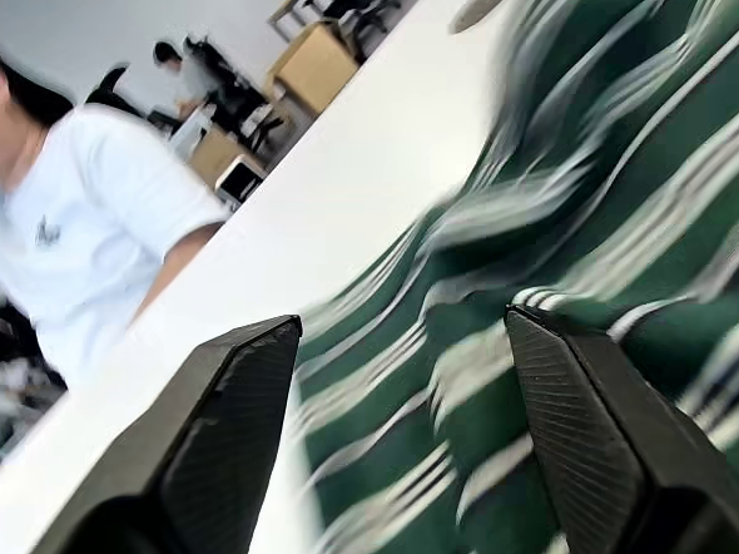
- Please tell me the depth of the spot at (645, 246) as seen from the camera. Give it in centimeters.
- It's 10.8 cm away.
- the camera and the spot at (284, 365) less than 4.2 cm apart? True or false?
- false
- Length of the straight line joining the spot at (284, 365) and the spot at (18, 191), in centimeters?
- roughly 96.3 cm
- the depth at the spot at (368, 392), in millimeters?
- Depth: 150 mm.
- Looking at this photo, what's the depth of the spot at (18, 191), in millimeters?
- Its depth is about 765 mm.
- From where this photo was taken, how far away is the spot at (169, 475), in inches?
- It's 2.0 in away.
